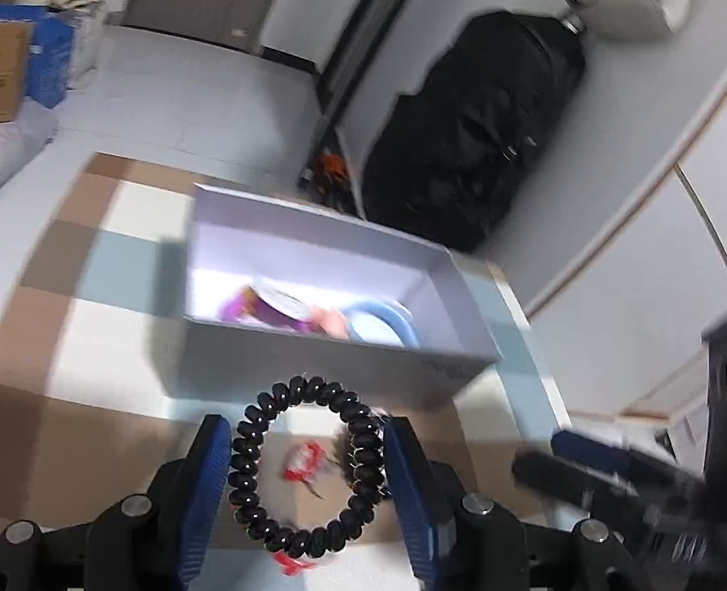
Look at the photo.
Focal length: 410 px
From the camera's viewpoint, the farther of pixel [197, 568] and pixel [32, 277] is pixel [32, 277].
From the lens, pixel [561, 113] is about 49.6 centimetres away.
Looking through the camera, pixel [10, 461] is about 11.3 centimetres away.
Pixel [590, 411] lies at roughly 95.2 centimetres from the camera.
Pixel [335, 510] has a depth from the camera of 18.4 centimetres.
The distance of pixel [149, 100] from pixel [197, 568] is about 155.0 centimetres.
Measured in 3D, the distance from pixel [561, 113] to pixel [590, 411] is 79.6 centimetres.
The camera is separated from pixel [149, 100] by 120.0 centimetres.
